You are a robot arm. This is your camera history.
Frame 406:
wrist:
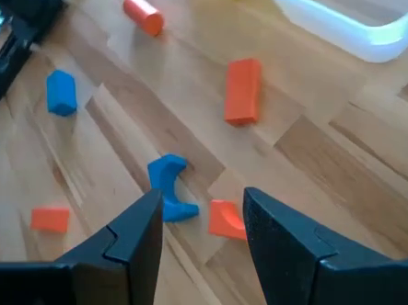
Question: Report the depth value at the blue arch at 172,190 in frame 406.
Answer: About 313 mm.

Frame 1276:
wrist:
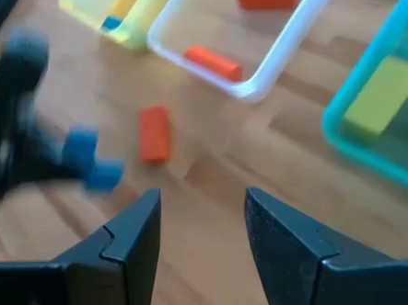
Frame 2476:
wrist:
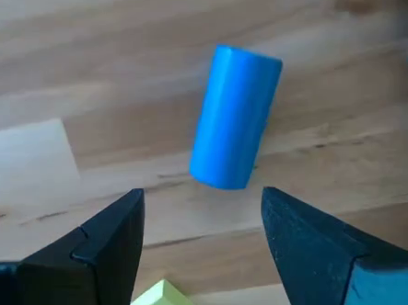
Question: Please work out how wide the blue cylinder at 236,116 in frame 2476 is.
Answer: About 30 mm.

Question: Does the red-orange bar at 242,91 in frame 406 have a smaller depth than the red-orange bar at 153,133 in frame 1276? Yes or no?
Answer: Yes.

